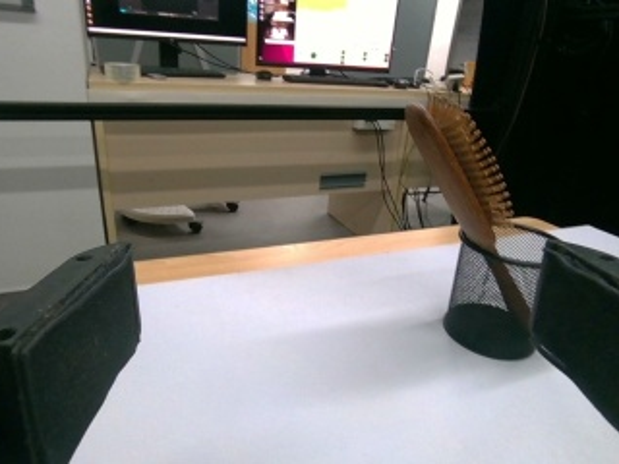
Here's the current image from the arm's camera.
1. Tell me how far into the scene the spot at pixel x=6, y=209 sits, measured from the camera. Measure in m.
approx. 1.22 m
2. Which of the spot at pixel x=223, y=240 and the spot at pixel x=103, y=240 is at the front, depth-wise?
the spot at pixel x=103, y=240
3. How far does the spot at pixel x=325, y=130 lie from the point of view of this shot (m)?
approx. 1.58 m
